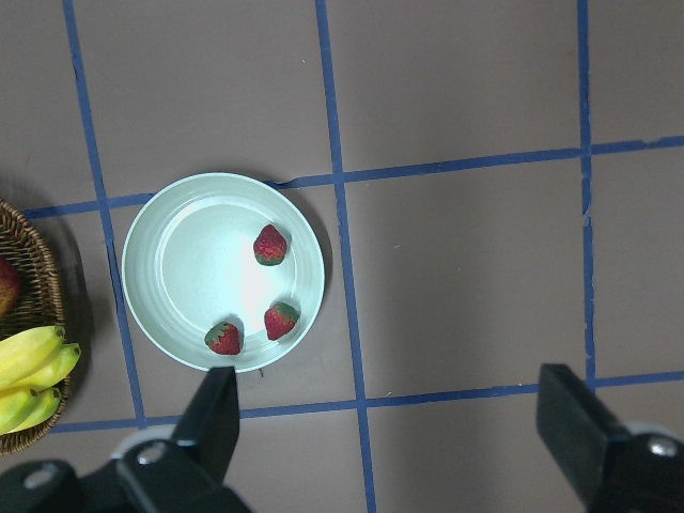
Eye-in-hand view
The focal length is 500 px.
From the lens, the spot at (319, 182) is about 49.0 cm away.
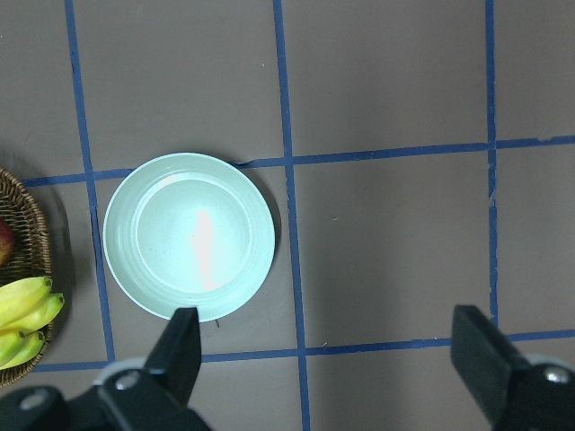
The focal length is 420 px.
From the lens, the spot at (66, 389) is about 53.1 cm away.
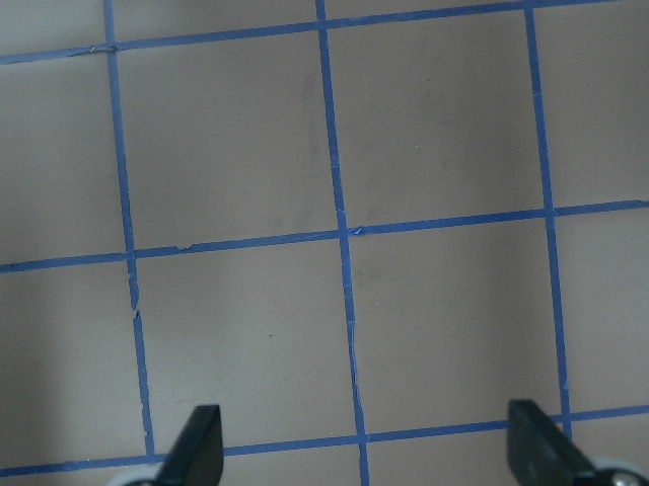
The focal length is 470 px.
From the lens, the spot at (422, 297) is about 53.6 cm away.
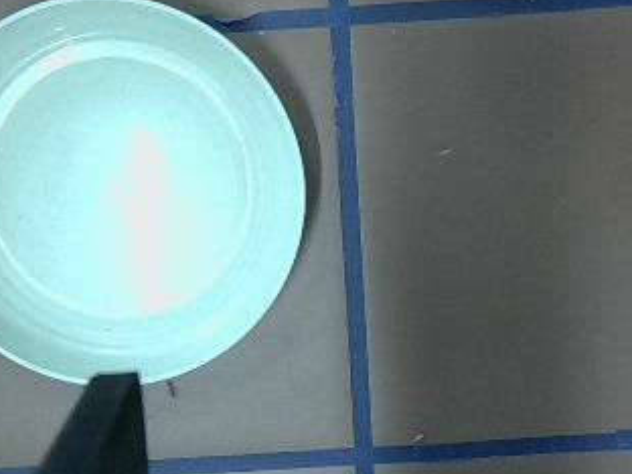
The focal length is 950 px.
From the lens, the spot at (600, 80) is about 47.5 cm away.
